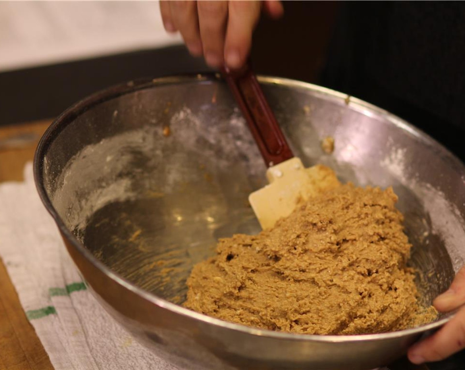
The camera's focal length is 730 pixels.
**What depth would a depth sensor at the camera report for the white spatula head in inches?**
24.1 inches

